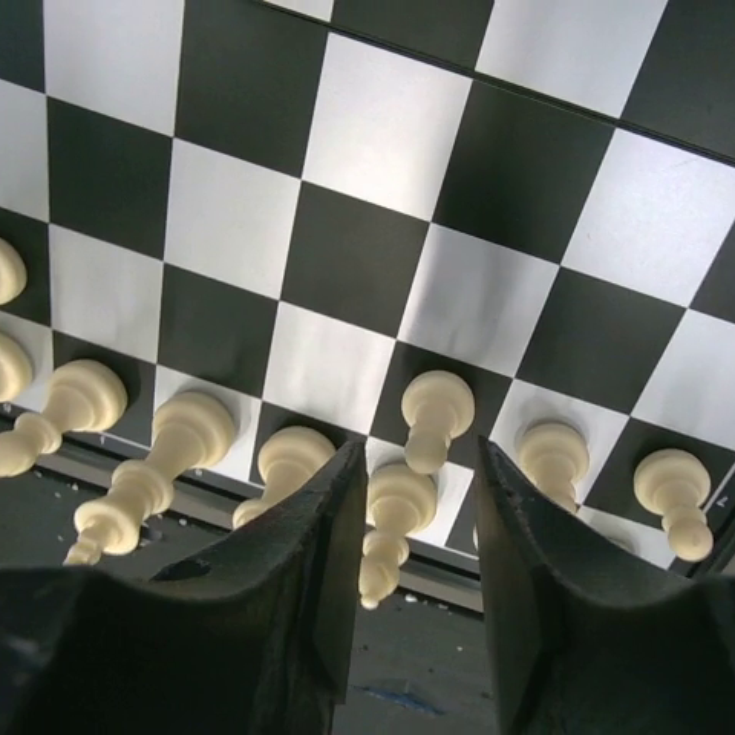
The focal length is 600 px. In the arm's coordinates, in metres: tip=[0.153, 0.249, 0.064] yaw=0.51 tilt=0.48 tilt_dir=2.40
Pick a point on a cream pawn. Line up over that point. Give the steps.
Cream pawn: pixel (437, 418)
Going straight down, the gripper lands at: (427, 434)
Offset right in the picture ≈ 0.001 m
Offset up in the picture ≈ 0.000 m
Picture right, in the arm's axes = (cos(yaw), sin(yaw)) = (cos(0.51), sin(0.51)) = (0.873, 0.488)
Picture up, in the arm's axes = (-sin(yaw), cos(yaw)) = (-0.488, 0.873)
Move = offset right × picture right + offset up × picture up = 0.001 × (0.873, 0.488) + 0.000 × (-0.488, 0.873) = (0.001, 0.000) m
Goal = tip + move = (0.153, 0.249) + (0.001, 0.000) = (0.154, 0.249) m
Distance to move = √(0.001² + 0.000²) = 0.001 m
Lined up before the move (within 0.02 m)? 0.001 < 0.02, so yes
